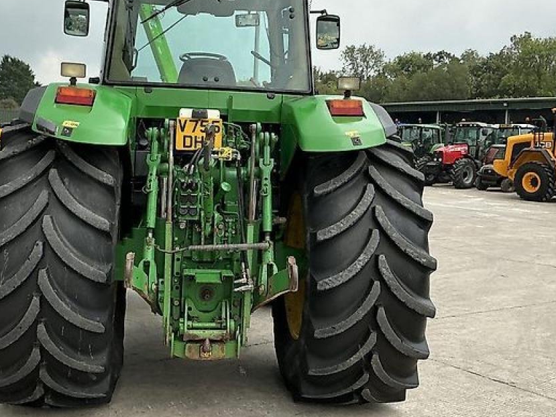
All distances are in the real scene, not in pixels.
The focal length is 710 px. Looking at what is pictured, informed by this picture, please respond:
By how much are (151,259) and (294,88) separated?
1.34 metres

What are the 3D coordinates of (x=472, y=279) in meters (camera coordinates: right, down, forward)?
(2.05, 0.74, 7.60)

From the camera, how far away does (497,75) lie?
203 ft

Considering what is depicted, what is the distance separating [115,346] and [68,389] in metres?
0.45

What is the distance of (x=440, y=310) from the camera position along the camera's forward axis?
20.1 feet

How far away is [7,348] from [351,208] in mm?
1682

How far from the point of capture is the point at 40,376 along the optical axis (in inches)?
125

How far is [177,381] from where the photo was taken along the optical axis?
3966mm

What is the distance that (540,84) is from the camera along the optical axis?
56980 mm

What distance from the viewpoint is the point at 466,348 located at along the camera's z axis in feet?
16.4

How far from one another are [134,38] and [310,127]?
123cm

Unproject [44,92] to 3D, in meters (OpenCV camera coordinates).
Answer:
(-1.15, -0.57, 3.42)

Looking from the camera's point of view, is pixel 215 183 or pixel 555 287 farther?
pixel 555 287

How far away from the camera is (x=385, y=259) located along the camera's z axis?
11.0 feet

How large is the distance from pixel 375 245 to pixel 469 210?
504 inches

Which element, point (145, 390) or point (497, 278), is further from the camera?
point (497, 278)

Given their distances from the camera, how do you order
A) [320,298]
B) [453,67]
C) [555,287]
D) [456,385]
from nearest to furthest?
1. [320,298]
2. [456,385]
3. [555,287]
4. [453,67]

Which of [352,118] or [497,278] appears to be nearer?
[352,118]

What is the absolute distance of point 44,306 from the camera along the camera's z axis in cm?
310

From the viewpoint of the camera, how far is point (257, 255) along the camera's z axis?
350 centimetres

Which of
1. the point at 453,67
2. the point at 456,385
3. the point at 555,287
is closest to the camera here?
the point at 456,385

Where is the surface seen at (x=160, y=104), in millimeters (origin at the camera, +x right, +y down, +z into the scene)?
(-619, -546, 3686)

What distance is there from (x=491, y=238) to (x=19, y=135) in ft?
28.9
